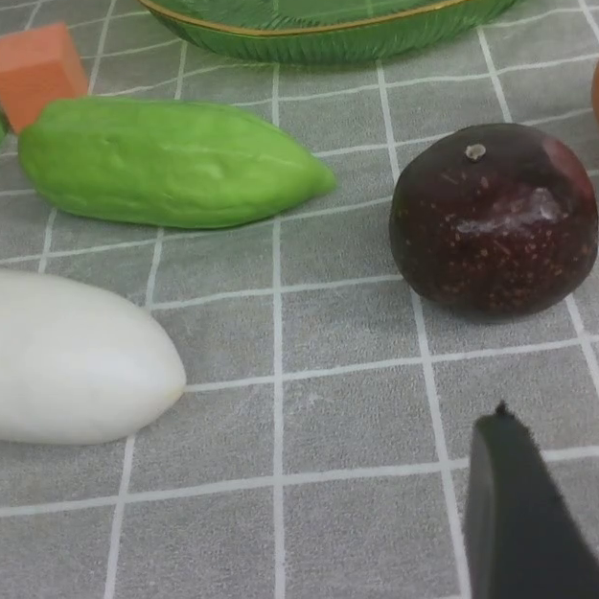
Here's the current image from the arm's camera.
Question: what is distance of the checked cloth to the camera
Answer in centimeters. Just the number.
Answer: 27.8

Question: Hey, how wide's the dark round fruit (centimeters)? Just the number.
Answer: 6.2

